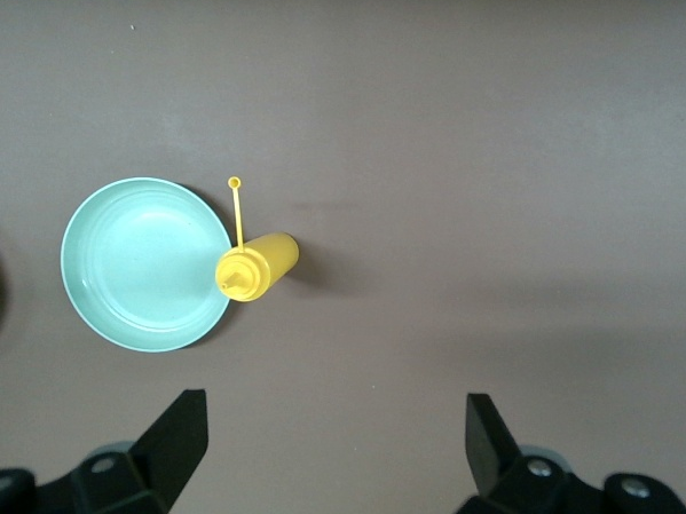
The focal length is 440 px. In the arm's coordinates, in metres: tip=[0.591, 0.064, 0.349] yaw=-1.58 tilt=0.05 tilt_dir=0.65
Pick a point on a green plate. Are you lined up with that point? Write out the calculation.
Green plate: at (143, 266)
Going straight down, the gripper lands at: (367, 271)
Gap right in the image ≈ -0.261 m
Gap up in the image ≈ 0.009 m
Image right, in the arm's axes = (cos(yaw), sin(yaw)) = (cos(-1.58), sin(-1.58)) = (-0.009, -1.000)
Image up, in the arm's axes = (-sin(yaw), cos(yaw)) = (1.000, -0.009)
Move = gap right × image right + gap up × image up = -0.261 × (-0.009, -1.000) + 0.009 × (1.000, -0.009) = (0.011, 0.261) m
Target = tip + move = (0.591, 0.064) + (0.011, 0.261) = (0.602, 0.325) m
Distance to move = √(0.011² + 0.261²) = 0.261 m
Lined up (within 0.02 m)? 0.261 ≥ 0.02, so no
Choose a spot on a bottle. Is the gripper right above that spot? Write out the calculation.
Bottle: at (259, 268)
Going straight down, the gripper lands at: (367, 271)
Gap right in the image ≈ -0.086 m
Gap up in the image ≈ 0.023 m
Image right, in the arm's axes = (cos(yaw), sin(yaw)) = (cos(-1.58), sin(-1.58)) = (-0.009, -1.000)
Image up, in the arm's axes = (-sin(yaw), cos(yaw)) = (1.000, -0.009)
Move = gap right × image right + gap up × image up = -0.086 × (-0.009, -1.000) + 0.023 × (1.000, -0.009) = (0.024, 0.086) m
Target = tip + move = (0.591, 0.064) + (0.024, 0.086) = (0.615, 0.150) m
Distance to move = √(0.024² + 0.086²) = 0.089 m
Lined up (within 0.02 m)? 0.089 ≥ 0.02, so no
